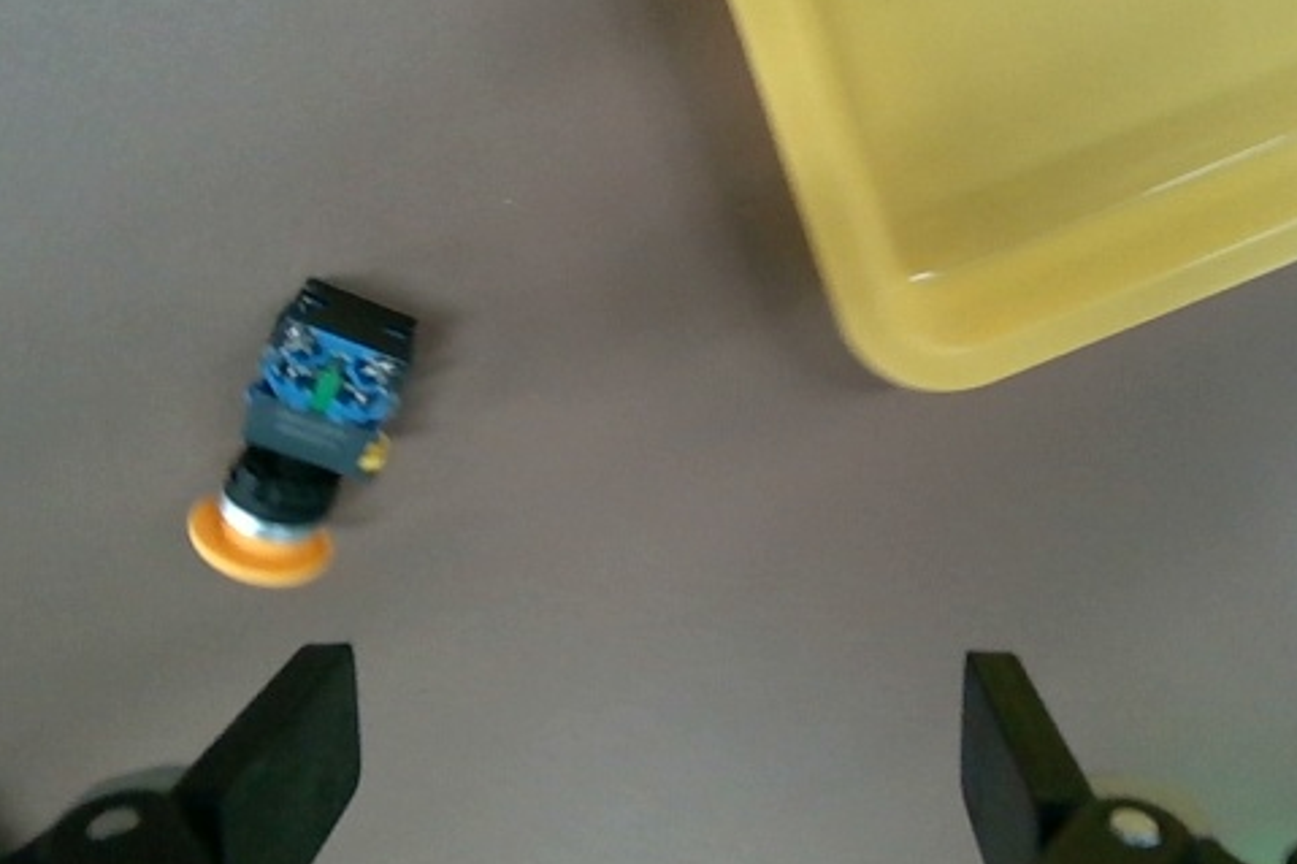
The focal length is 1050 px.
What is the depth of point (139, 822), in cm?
10.6
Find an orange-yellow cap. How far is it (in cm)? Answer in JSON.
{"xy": [266, 562], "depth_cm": 27.7}
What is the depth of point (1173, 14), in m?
0.30
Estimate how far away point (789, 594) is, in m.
0.35
